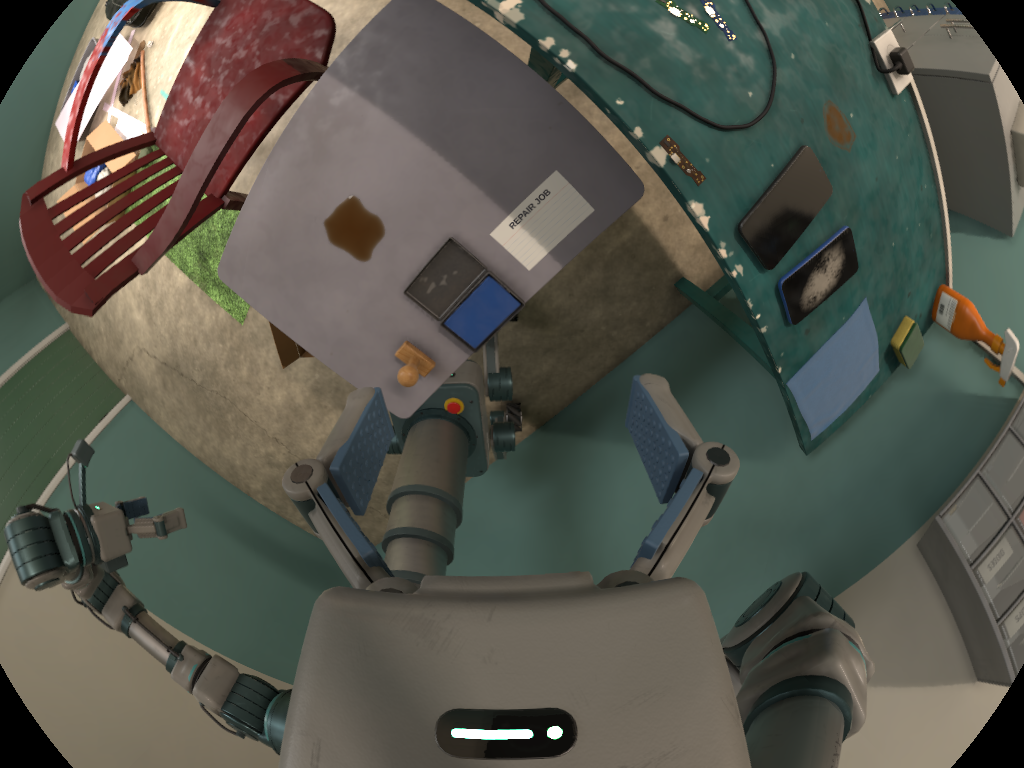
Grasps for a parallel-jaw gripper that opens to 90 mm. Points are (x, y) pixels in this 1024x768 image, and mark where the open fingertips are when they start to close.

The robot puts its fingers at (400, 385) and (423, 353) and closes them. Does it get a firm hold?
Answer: Yes

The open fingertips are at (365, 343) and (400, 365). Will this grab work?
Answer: No

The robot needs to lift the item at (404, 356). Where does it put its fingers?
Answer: [[393, 358], [427, 380]]

